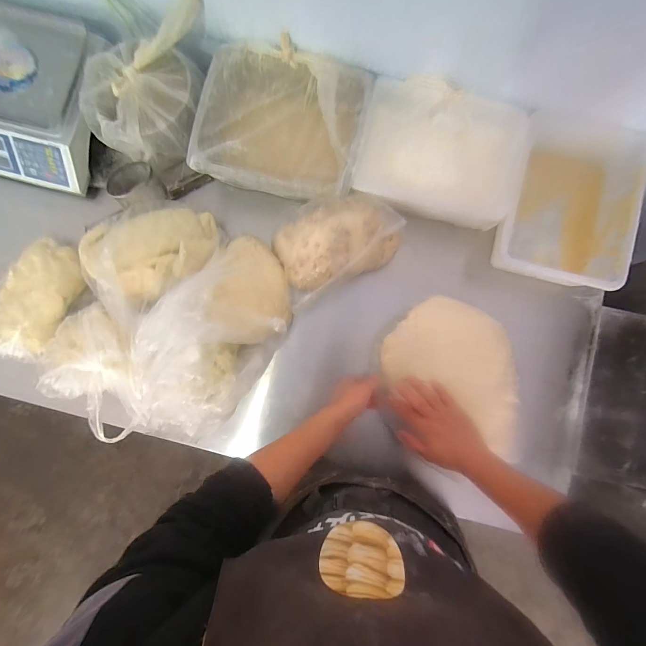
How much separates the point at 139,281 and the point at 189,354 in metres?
0.196

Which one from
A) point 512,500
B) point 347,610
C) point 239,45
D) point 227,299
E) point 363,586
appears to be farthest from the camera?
point 239,45

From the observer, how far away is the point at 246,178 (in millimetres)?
658

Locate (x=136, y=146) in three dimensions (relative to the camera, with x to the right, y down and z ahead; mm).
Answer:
(-366, -344, 638)

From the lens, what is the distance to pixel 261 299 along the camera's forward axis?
0.625 meters

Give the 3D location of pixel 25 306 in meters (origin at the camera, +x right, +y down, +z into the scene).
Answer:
(-0.611, -0.034, 0.661)

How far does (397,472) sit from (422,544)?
0.389m

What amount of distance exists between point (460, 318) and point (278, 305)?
0.355m

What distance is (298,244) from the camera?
67.7 cm

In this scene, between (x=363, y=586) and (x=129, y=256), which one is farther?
(x=129, y=256)

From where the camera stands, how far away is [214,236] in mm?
675

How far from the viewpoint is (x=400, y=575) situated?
300mm

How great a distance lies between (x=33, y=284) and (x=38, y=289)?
0.53 inches

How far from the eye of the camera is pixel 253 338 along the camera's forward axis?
0.616 metres

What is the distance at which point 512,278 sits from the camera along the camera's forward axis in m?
0.739

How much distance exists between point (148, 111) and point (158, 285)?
320mm

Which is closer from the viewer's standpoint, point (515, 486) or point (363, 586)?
point (363, 586)

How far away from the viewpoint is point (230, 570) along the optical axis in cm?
28.1

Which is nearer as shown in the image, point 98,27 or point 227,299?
point 227,299

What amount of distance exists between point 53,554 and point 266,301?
189.0 cm

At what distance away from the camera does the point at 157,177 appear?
67.8 centimetres

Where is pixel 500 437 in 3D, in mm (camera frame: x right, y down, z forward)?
(337, 220, 616)

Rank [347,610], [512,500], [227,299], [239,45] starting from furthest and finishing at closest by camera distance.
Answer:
[239,45] → [227,299] → [512,500] → [347,610]
